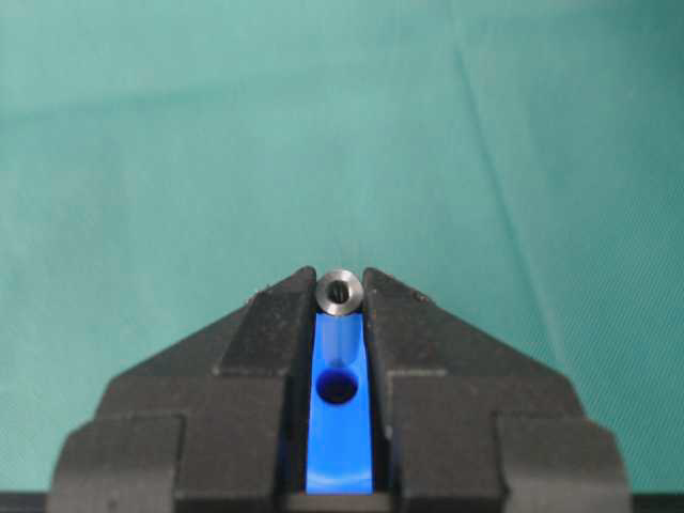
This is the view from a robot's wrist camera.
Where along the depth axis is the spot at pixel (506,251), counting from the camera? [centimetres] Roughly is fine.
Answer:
~28cm
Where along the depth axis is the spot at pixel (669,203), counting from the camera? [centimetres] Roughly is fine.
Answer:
~29cm
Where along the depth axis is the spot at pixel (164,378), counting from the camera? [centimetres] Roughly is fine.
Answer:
~9cm
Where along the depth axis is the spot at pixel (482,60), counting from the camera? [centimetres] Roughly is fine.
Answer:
~32cm
